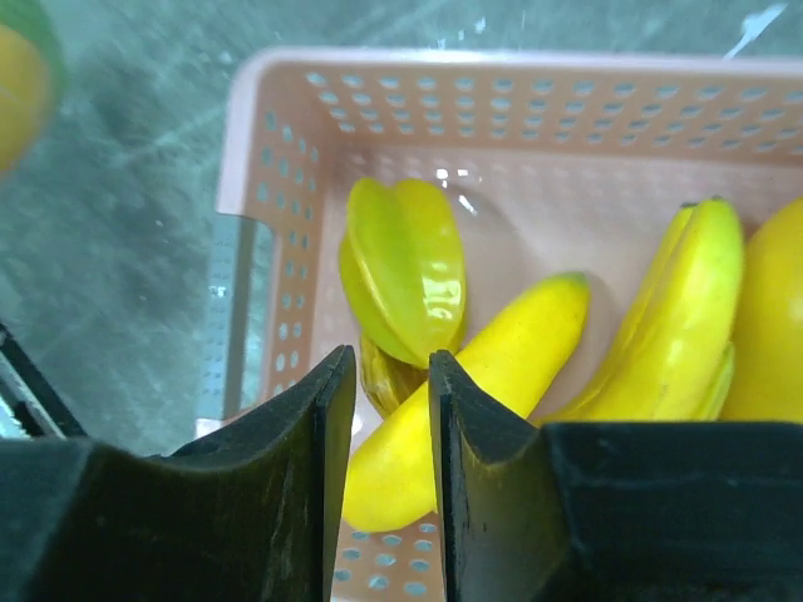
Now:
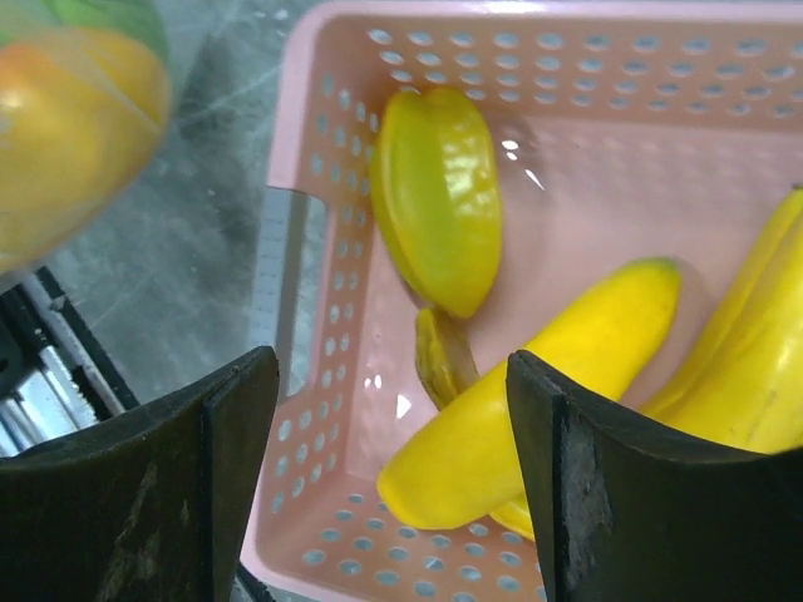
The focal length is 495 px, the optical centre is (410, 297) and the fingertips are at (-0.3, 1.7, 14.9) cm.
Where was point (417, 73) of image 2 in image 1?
[352, 111]
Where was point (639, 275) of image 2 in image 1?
[552, 288]
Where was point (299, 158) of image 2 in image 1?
[246, 187]
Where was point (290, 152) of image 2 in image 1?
[237, 182]
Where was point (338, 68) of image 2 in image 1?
[280, 107]
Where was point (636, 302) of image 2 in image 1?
[551, 313]
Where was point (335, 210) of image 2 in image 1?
[281, 234]
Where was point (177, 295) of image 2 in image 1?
[126, 324]
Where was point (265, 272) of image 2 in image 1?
[216, 293]
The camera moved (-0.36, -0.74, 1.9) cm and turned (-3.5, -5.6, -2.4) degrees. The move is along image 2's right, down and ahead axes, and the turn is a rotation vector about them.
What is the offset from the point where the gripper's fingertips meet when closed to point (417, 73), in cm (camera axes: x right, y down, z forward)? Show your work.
Same point in image 1: (352, 111)
Lens distortion: small
With the camera's turn undone = (352, 111) rotated by (3.5, 5.6, 2.4) degrees = (408, 76)
Disparity in x = 408 - 417 = -9 px, too small to triangulate
Depth by eye ≈ 19.9 cm
Right of the camera = (x - centre x) * depth / focal length = (417 - 410) * 19.9 / 495 = 0.3 cm
Down from the camera = (y - centre y) * depth / focal length = (73 - 297) * 19.9 / 495 = -9.0 cm
Offset = (right, down, depth) - fingertips = (0.3, -9.0, 19.9) - (-0.3, 1.7, 14.9) = (0.6, -10.7, 5.0) cm
Would the fingertips close on that exact spot? no
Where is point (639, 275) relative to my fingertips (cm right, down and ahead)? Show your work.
Same point in image 1: (552, 288)
Lens distortion: small
With the camera's turn undone = (552, 288) rotated by (3.5, 5.6, 2.4) degrees = (607, 264)
Disparity in x = 607 - 639 = -32 px
Pixels from centre = 607 - 410 = 197 px
Depth = (focal length * move right - pixels from centre * move ahead) / disparity = (495 * (-0.36) - 197 * 1.9) / (-32) = (-178.2 - 374.3) / (-32) = -552.5 / (-32) = 17.3 cm
Right of the camera = (x - centre x) * depth / focal length = (639 - 410) * 17.3 / 495 = 8.0 cm
Down from the camera = (y - centre y) * depth / focal length = (275 - 297) * 17.3 / 495 = -0.8 cm
Offset = (right, down, depth) - fingertips = (8.0, -0.8, 17.3) - (-0.3, 1.7, 14.9) = (8.3, -2.5, 2.4) cm
Would the fingertips close on that exact spot? no
